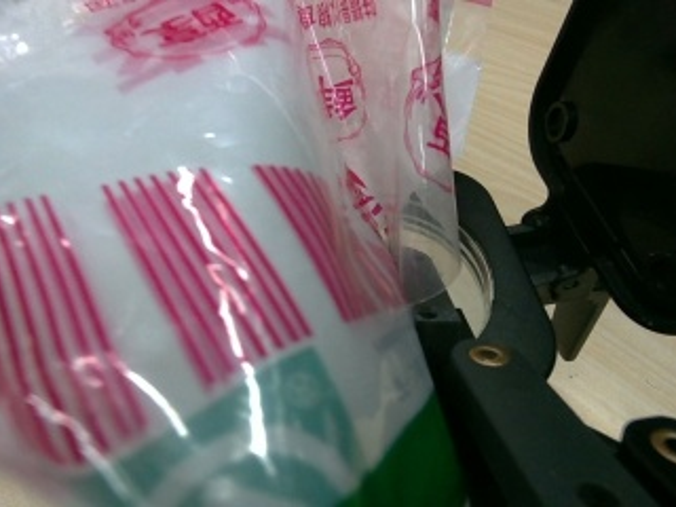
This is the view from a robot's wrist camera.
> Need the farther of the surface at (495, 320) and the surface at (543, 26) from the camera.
the surface at (543, 26)
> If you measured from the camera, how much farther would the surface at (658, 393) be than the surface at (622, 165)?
approx. 73 mm
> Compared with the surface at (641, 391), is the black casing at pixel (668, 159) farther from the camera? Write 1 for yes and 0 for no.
0
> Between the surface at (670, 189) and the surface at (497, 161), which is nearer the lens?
the surface at (670, 189)
